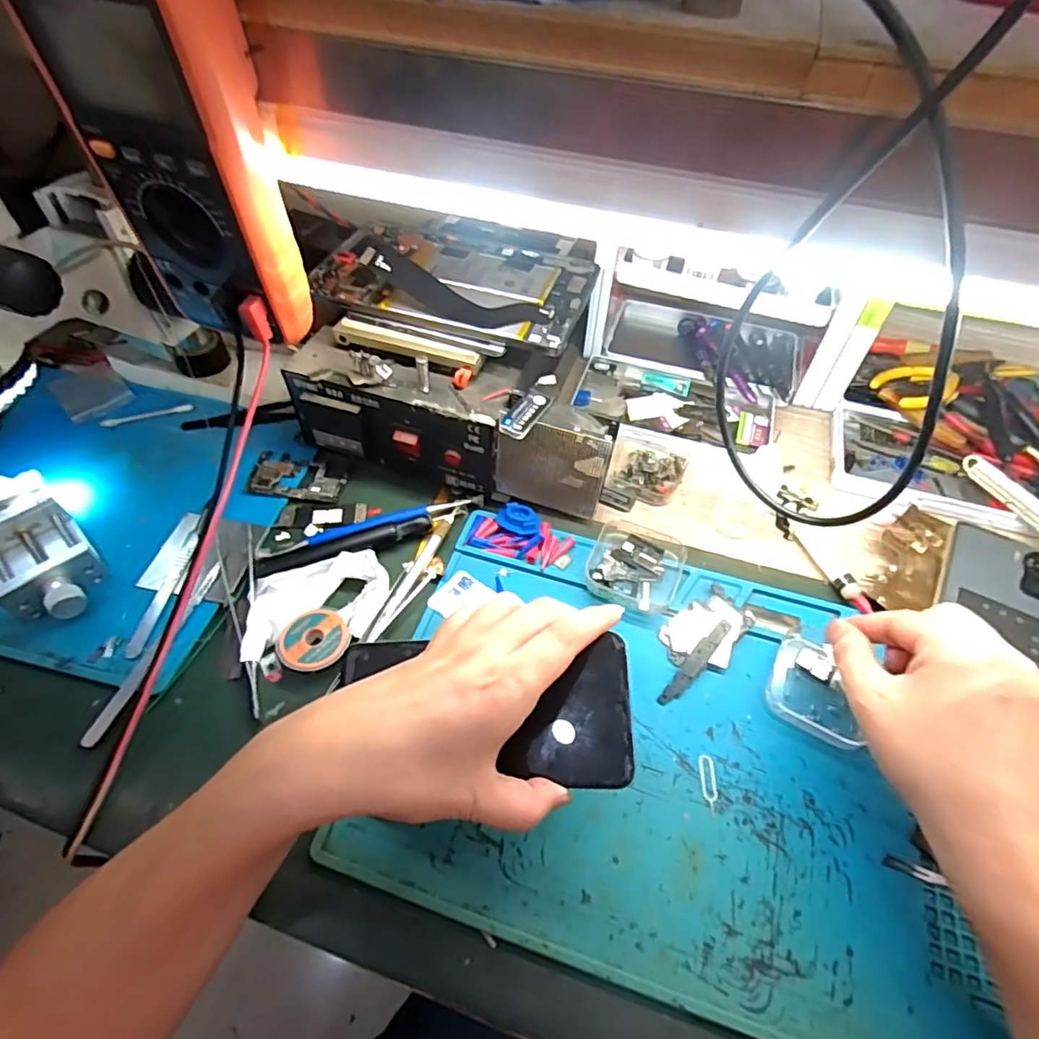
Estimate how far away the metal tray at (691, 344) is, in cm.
57.9
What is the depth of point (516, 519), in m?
0.434
